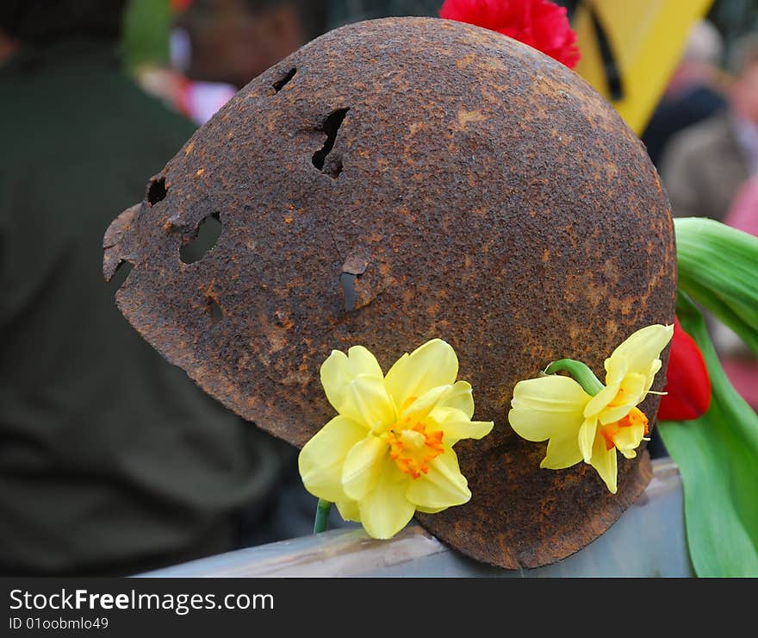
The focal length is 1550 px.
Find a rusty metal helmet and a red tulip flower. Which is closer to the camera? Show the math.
Rusty metal helmet: at (410, 251), depth ≈ 68.3 cm
Red tulip flower: at (685, 380), depth ≈ 80.5 cm
Compare the depths: 68.3 < 80.5
Closer to the camera: rusty metal helmet
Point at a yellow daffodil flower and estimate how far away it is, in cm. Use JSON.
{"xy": [392, 437], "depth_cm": 64.9}
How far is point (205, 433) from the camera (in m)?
1.058
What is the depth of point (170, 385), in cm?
103.7
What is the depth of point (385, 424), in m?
0.652
